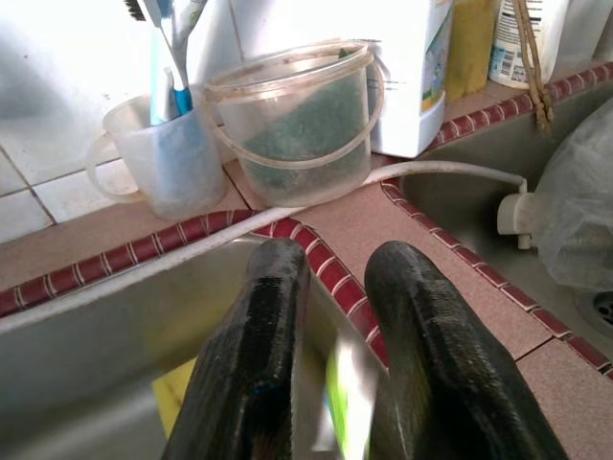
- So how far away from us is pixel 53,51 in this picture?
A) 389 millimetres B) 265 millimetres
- B
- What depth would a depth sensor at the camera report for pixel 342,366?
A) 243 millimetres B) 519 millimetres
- A
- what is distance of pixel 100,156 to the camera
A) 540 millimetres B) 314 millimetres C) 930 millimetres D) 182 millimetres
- B
